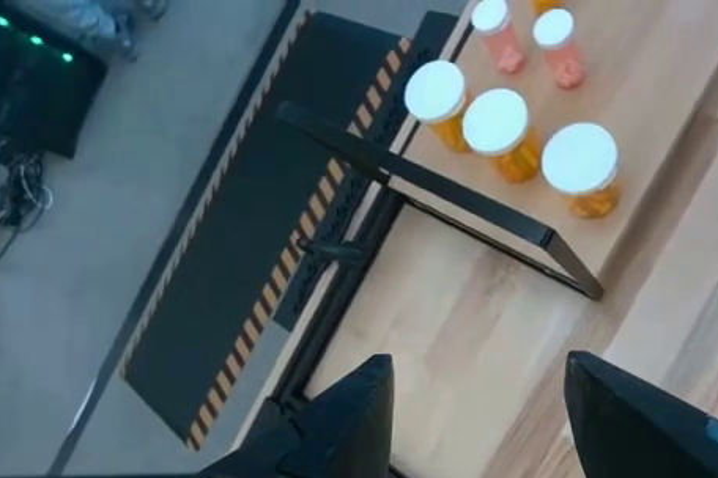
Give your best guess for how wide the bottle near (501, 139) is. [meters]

0.040 m

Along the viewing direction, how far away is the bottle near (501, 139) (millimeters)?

335 mm

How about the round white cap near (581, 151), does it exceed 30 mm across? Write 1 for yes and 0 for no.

1

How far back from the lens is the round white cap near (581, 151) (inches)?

12.3 in

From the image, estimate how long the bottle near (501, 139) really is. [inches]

2.8 in

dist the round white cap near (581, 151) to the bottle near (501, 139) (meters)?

0.054 m

